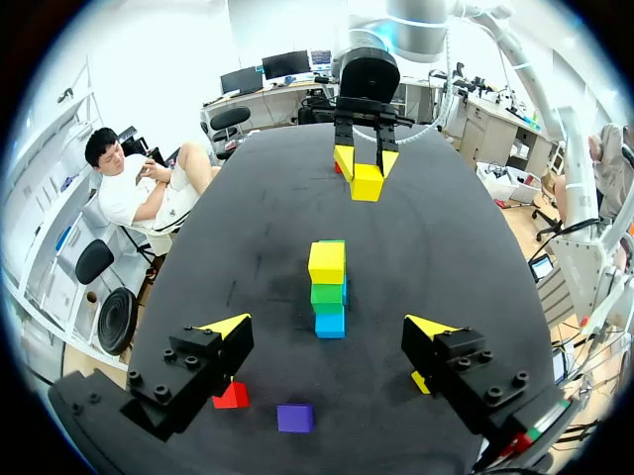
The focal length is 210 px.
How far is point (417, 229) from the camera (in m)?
0.317
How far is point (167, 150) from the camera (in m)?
1.536
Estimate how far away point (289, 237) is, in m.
0.329
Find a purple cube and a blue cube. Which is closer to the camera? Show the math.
Purple cube: at (293, 418), depth ≈ 14.4 cm
Blue cube: at (329, 324), depth ≈ 20.5 cm
Comparison: 14.4 < 20.5
Answer: purple cube
